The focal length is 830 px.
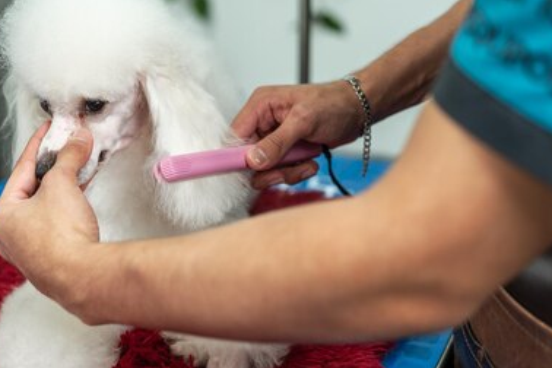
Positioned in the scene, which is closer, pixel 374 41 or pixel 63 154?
pixel 63 154

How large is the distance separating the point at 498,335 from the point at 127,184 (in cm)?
40

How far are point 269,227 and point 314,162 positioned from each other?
486 millimetres

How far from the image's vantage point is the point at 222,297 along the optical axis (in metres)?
0.43

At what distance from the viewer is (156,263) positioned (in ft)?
1.51

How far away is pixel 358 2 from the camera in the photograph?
2041 millimetres

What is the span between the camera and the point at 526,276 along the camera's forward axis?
23.4 inches

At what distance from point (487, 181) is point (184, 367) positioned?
0.47 metres

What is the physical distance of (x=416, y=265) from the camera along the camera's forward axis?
1.25ft

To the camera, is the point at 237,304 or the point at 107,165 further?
the point at 107,165

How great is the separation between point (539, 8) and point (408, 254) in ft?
0.39

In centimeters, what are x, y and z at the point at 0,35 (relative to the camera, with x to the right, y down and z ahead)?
(-29, -16, 86)

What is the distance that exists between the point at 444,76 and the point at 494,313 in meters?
0.31

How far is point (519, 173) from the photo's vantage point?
1.19ft

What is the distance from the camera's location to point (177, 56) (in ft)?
2.70

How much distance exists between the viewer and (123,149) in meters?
0.85

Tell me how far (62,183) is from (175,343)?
24 cm

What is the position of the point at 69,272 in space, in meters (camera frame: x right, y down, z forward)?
(-0.13, 0.06, 0.52)

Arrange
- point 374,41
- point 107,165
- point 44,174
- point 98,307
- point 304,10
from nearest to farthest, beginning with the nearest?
point 98,307 < point 44,174 < point 107,165 < point 304,10 < point 374,41

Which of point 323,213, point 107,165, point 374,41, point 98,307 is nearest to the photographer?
point 323,213

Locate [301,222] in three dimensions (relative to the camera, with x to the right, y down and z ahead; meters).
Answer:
(0.01, 0.02, 0.42)

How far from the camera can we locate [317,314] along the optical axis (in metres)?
0.42

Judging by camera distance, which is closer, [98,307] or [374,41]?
[98,307]
